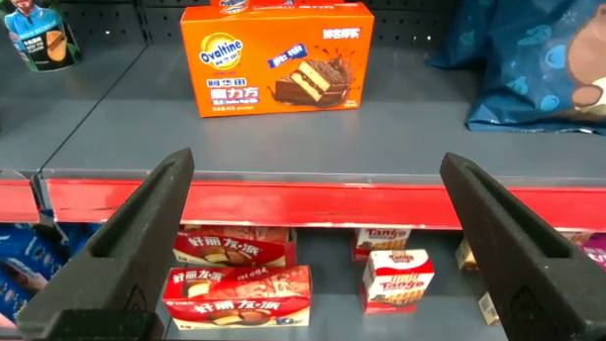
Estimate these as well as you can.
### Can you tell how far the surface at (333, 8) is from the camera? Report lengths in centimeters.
31.4 centimetres

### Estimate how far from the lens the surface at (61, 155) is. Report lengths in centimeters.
29.8 centimetres

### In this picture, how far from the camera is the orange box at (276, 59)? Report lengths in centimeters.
32.4 centimetres

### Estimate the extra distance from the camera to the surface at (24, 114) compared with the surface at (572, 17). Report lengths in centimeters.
5.1 centimetres

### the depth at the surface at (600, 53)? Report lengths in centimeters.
29.1 centimetres

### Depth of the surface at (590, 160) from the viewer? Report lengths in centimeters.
30.7 centimetres

